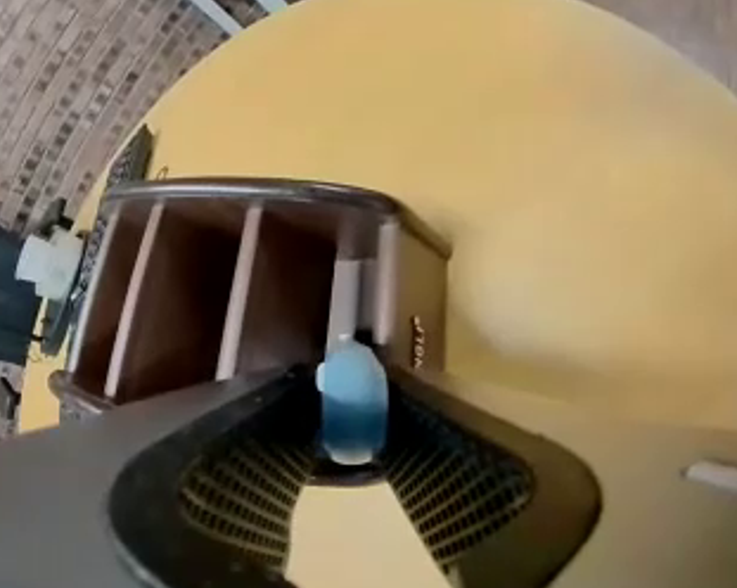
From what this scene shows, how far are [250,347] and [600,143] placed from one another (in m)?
0.191

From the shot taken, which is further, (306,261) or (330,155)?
(330,155)

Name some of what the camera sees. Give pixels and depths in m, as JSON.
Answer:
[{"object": "box", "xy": [209, 290], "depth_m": 0.173}]

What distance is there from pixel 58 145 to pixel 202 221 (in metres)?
1.608

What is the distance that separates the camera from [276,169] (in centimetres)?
27.9

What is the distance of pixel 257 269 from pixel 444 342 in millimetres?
98

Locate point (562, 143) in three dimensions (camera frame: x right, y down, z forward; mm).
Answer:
(105, -74, 166)

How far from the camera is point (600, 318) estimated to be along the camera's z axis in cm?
14.9

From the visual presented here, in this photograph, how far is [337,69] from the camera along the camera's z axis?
0.267 metres

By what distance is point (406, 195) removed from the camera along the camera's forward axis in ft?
0.692

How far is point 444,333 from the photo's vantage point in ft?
0.600

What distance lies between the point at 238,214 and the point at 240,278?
29 mm

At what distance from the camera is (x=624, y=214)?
0.148 meters

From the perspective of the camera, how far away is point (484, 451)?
71mm

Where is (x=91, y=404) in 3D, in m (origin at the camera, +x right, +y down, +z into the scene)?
(-0.108, 0.050, 0.124)

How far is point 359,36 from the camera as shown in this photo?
0.263 meters

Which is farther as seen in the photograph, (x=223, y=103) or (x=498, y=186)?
(x=223, y=103)

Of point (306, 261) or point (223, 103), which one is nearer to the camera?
point (306, 261)
